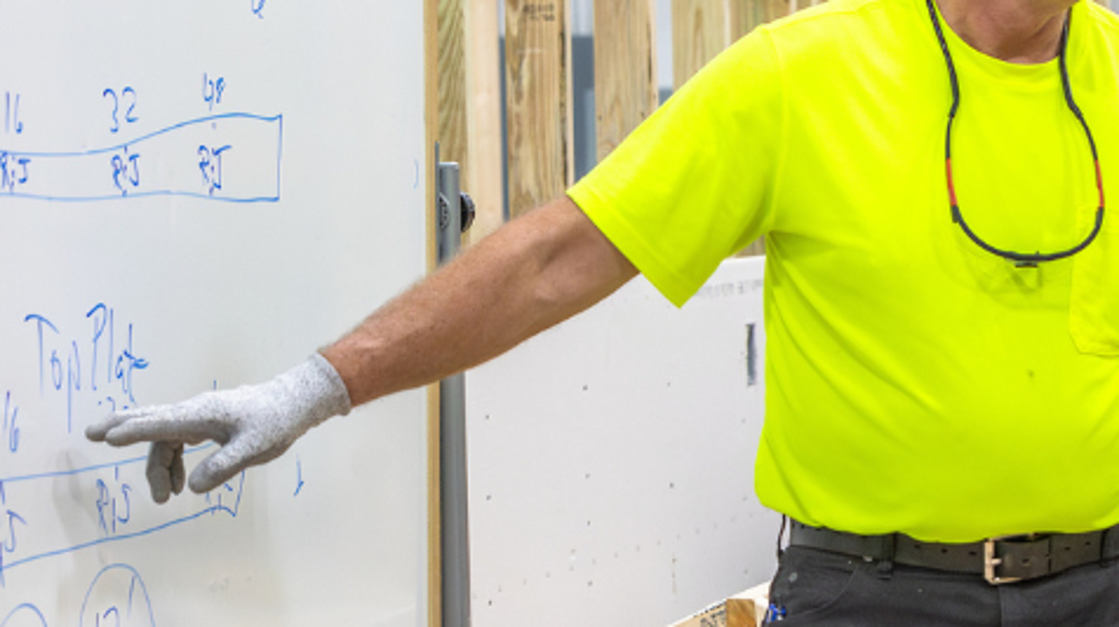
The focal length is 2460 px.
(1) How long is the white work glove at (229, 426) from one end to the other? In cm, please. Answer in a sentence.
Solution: In real life, the white work glove at (229, 426) is about 25 cm long.
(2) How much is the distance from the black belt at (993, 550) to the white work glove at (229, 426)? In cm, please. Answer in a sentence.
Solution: distance from the black belt at (993, 550) to the white work glove at (229, 426) is roughly 79 cm
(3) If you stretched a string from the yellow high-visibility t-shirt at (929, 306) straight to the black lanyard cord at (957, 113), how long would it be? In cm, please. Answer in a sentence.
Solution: The vector from the yellow high-visibility t-shirt at (929, 306) to the black lanyard cord at (957, 113) has a length of 21 cm.
